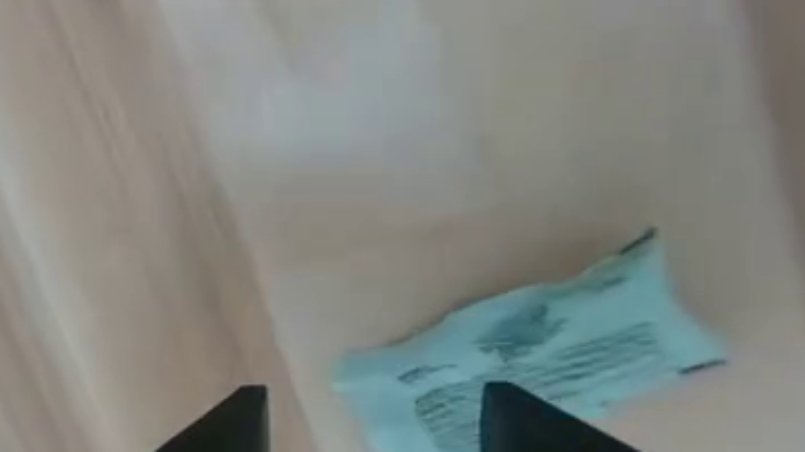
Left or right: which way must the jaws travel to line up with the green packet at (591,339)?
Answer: right
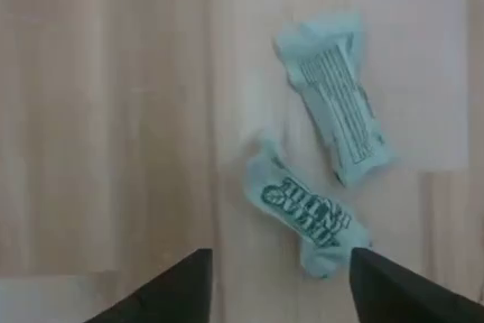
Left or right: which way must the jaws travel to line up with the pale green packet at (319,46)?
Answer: right
